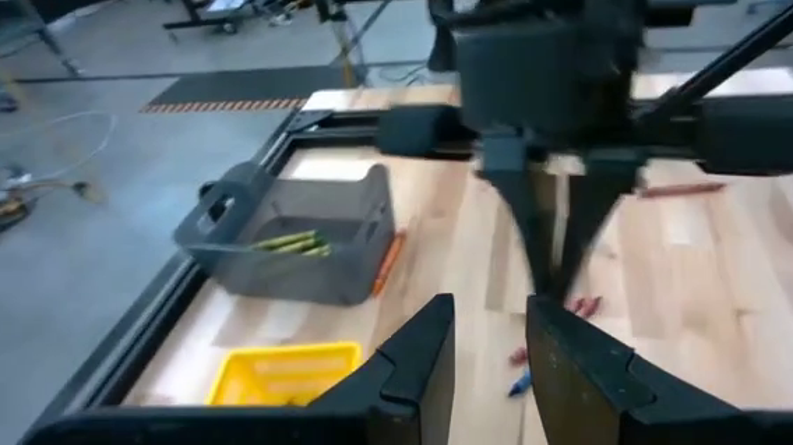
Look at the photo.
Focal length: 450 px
> Someone sees this photo reflected in a mirror. Which half, left or right, should they look at to find the part of the yellow bin at (271, 375)?
Right
> Is the right half of the image free of the blue crayon at (520, 387)?
No
